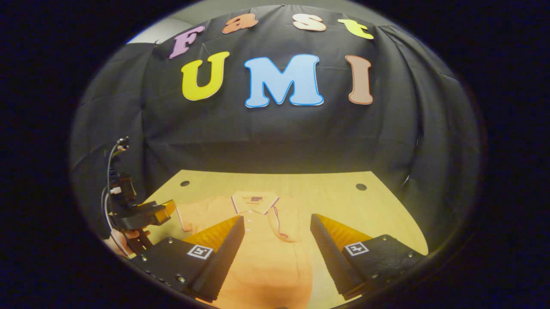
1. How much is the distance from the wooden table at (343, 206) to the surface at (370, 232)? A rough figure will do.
Approx. 16 centimetres
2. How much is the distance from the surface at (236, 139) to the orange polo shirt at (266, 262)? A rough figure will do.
Approx. 59 centimetres
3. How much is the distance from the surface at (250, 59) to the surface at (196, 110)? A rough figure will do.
Approx. 41 centimetres
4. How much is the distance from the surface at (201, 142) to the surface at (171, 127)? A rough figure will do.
Approx. 26 centimetres
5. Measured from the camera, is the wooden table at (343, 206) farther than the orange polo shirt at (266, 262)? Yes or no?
Yes
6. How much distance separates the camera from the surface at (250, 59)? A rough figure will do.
Approx. 50 centimetres
